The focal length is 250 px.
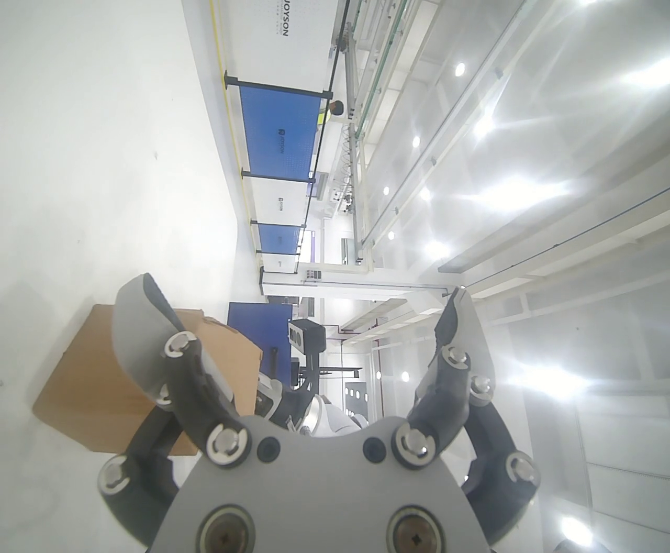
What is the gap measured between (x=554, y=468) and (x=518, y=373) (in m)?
1.562

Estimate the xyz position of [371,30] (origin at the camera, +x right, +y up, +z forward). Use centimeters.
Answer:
(84.6, 451.0, 432.3)

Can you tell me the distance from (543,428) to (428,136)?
18.419 feet

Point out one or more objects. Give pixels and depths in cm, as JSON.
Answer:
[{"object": "white wall", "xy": [272, 47], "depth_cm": 224.3}, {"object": "white panel", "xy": [279, 201], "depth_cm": 424.9}, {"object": "smaller blue panel", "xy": [277, 240], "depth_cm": 526.4}]

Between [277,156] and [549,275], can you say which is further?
[549,275]

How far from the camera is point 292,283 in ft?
21.256

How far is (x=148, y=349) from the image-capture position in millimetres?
79

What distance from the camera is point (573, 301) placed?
12.074 ft

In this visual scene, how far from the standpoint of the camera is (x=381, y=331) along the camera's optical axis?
7463 mm

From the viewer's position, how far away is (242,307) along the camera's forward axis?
74.5cm

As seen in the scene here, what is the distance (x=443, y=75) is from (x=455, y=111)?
901 mm

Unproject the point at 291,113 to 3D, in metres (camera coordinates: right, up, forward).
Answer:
(-0.399, 1.883, 2.852)

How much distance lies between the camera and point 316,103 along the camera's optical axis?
276.2 cm

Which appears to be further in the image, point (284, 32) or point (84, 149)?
point (284, 32)

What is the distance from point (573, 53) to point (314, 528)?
15.809ft

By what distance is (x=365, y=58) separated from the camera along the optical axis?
4.857m

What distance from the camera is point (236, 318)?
28.66 inches

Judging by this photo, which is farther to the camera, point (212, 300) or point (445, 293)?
point (445, 293)
